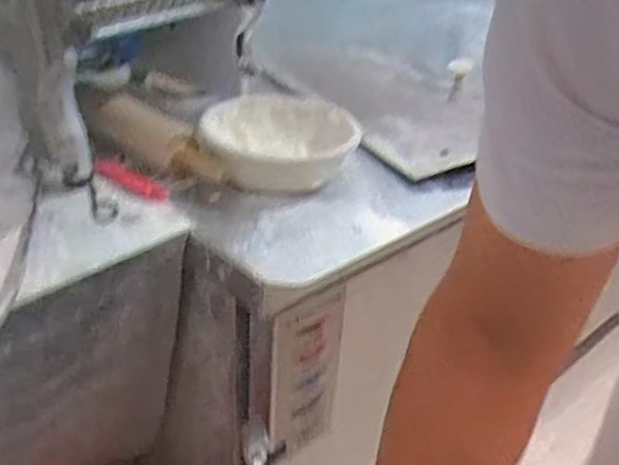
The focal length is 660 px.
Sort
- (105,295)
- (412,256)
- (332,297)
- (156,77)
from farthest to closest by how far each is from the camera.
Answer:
1. (156,77)
2. (412,256)
3. (332,297)
4. (105,295)

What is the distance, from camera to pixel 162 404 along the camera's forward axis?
0.979 metres

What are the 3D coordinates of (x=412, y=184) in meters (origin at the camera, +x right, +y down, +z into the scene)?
(0.132, -0.062, 0.847)

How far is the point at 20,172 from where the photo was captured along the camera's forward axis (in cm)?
75.9

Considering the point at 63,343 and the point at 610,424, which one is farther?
the point at 63,343

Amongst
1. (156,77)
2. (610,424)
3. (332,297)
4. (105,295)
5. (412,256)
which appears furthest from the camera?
(156,77)

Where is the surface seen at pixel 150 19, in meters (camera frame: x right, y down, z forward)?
(-0.194, -0.260, 0.809)

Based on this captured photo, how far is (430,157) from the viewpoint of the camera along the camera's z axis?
891 millimetres

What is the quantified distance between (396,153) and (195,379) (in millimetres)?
428

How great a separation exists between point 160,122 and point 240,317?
1.053 ft

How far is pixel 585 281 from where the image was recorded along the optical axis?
399mm

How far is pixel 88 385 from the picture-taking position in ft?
2.603

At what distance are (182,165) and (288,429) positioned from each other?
0.362 meters

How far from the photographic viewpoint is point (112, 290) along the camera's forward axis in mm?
703

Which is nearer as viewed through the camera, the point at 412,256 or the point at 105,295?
the point at 105,295

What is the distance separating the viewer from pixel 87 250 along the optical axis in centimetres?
70.4

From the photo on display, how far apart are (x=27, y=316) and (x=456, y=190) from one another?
52.7 centimetres

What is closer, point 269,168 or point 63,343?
point 63,343

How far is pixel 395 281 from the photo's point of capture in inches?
34.48

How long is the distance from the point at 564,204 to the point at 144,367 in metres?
0.680

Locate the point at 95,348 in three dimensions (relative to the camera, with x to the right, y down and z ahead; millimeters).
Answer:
(-246, 133, 759)

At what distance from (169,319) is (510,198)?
59.9 cm

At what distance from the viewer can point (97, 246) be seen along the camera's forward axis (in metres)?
0.708
